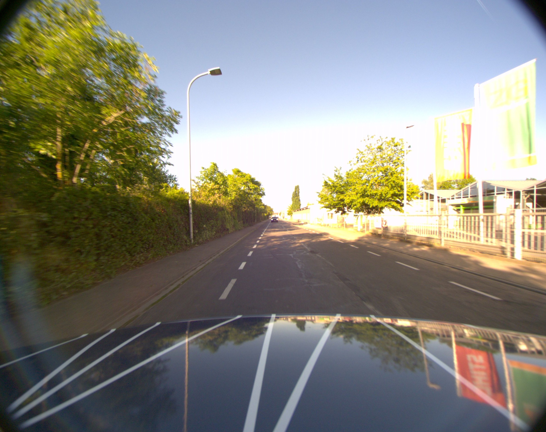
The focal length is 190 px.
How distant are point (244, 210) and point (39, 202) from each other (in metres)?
22.8

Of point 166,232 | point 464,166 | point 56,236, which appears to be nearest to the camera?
point 56,236

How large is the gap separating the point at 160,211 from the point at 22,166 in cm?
408

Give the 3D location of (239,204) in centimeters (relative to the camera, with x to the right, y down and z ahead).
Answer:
(-356, -136, 1985)

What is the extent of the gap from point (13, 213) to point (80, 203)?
107 centimetres

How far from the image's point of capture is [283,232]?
54.6ft

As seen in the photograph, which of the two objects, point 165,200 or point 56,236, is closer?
point 56,236

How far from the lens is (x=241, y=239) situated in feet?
47.2

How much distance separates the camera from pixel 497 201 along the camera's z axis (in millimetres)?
19215

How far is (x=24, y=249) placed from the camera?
3.33m

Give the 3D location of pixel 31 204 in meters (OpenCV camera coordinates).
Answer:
(-5.09, -0.28, 4.02)

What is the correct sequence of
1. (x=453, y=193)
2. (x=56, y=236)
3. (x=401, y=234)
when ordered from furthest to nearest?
1. (x=453, y=193)
2. (x=401, y=234)
3. (x=56, y=236)

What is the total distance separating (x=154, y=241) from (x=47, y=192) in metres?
3.22

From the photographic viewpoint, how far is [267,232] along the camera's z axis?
65.6 feet

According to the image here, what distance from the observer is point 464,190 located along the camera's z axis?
954 inches

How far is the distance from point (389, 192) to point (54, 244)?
16.5 m

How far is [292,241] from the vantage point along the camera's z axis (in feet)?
35.0

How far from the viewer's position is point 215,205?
14.3m

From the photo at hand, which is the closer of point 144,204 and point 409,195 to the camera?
point 144,204

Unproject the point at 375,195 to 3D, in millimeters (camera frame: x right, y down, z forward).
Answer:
(7575, -1663, 14305)

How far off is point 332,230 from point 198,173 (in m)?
12.7

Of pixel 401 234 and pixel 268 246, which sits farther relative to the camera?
pixel 401 234

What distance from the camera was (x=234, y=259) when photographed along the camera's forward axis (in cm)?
756
